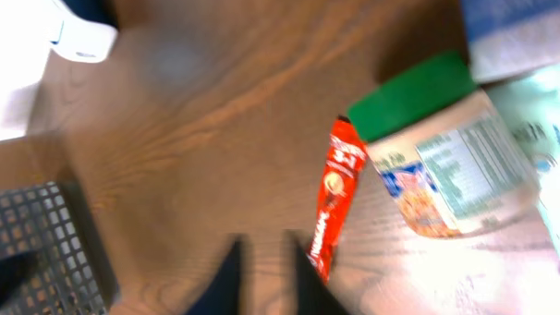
**Question:** how do i move the hand so it points straight at the white barcode scanner, left/right and up/down
Give it in m.
**Answer:** Correction is 0.234 metres left and 0.057 metres up.

**Question:** For the fingertips, which is closer: the red sachet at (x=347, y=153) or the green-lidded jar at (x=452, y=165)?
**Answer:** The green-lidded jar sits closer.

**Question:** How far forward of the tool tip is the white barcode scanner, along the tool axis (m)?
**Answer:** 0.339 metres from the fingertips.

